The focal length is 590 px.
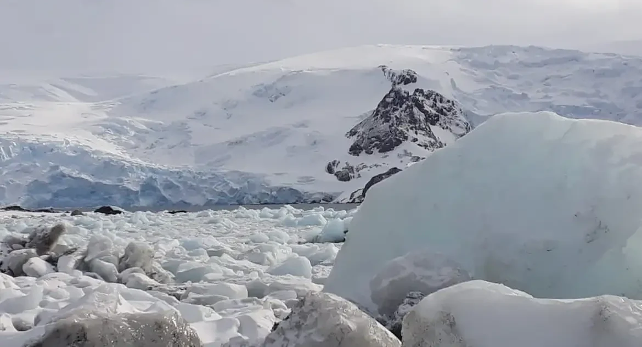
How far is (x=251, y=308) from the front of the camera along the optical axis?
3723 millimetres

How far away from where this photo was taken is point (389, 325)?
300 centimetres

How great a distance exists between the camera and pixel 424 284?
316 cm

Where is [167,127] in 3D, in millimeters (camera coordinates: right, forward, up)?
(-17898, 68875, 5411)

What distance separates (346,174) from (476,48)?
27321 mm

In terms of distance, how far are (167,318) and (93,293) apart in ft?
1.81

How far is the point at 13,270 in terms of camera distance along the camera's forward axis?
18.3ft

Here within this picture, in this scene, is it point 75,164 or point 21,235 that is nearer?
point 21,235

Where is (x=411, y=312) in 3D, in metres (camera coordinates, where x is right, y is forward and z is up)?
(0.32, 2.07, -0.49)

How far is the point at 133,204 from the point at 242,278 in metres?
43.7

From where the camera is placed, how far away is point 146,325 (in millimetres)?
2162

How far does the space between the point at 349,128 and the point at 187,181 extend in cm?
3080

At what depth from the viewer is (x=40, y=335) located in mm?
2111

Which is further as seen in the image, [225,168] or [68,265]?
[225,168]

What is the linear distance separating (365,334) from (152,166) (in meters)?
49.1

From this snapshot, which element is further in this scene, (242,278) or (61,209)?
(61,209)

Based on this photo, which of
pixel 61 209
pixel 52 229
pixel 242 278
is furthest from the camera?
pixel 61 209

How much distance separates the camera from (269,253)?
22.8 ft

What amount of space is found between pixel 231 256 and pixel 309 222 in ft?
21.0

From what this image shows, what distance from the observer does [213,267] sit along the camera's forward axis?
587 centimetres

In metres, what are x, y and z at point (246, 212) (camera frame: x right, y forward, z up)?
(-2.32, 18.42, -1.21)

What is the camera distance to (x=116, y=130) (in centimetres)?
6156

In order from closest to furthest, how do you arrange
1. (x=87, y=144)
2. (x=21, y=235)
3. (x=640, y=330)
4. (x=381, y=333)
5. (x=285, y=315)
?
(x=640, y=330)
(x=381, y=333)
(x=285, y=315)
(x=21, y=235)
(x=87, y=144)
